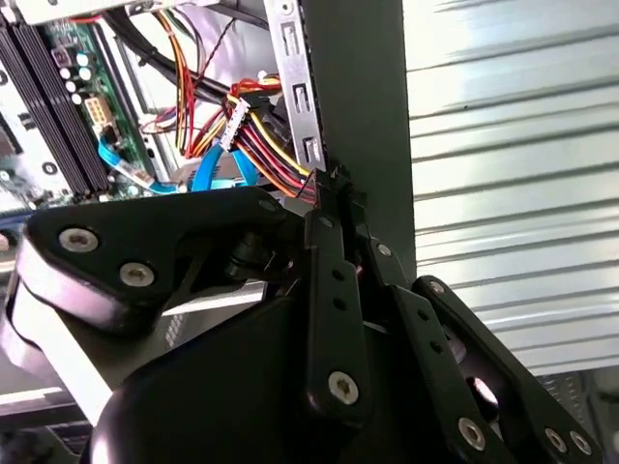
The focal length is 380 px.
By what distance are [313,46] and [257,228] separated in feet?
0.26

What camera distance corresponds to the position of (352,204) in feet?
0.49

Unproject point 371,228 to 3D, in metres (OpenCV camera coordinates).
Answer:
(0.030, -0.001, 0.182)

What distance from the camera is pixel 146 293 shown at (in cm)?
6.8

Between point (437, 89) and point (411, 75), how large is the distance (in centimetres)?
2.6

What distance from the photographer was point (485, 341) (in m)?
0.10

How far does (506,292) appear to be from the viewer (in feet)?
1.42

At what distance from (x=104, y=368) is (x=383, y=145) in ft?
0.43

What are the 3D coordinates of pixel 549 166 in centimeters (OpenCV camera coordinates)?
(22.6, -5.9, 35.5)

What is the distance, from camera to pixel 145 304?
67 mm

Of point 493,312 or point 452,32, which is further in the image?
point 493,312

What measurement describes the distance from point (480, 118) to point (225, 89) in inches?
8.58

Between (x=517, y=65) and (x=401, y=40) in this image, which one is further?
(x=517, y=65)

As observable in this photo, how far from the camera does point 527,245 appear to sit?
40.0 cm

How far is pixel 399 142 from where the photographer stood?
16.0cm

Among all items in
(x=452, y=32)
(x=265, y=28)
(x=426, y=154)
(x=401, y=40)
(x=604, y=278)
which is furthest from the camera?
(x=604, y=278)

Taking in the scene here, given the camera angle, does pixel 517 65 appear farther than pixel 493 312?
No

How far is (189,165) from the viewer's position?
32.9 cm

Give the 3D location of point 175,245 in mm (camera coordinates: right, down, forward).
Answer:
(-28, 3, 82)

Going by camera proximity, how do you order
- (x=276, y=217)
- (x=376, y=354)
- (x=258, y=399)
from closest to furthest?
(x=258, y=399) → (x=376, y=354) → (x=276, y=217)

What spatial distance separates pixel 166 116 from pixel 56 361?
10.44 inches

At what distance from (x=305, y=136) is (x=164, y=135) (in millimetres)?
203

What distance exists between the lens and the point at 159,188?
28.4 centimetres
